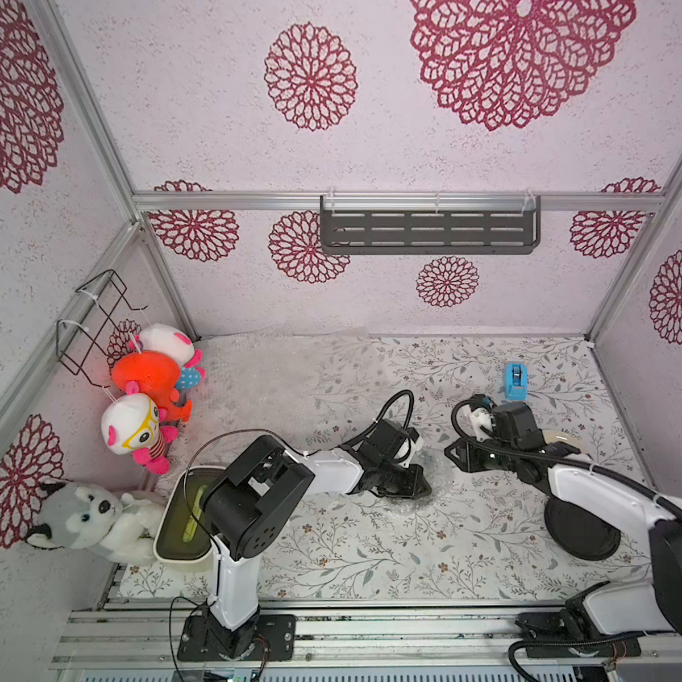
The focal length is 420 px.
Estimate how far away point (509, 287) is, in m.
1.16
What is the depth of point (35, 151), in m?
0.70
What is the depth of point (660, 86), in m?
0.80
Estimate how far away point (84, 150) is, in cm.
82.7
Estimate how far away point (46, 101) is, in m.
0.72
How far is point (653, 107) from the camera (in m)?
0.82
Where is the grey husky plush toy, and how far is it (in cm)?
(122, 528), 77.2 cm
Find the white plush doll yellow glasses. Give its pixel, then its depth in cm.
(130, 424), 81.4 cm
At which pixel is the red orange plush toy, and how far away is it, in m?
(151, 374), 0.898 m
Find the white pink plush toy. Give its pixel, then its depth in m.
(169, 340), 0.961 m
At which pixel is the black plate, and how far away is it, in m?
(577, 541), 0.842 m
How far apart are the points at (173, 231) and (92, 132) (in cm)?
24.3
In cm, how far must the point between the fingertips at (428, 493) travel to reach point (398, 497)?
10.5
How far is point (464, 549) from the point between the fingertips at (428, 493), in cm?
13.1
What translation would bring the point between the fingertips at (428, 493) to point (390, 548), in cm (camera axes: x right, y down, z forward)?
-8.5, 9.5, -6.1
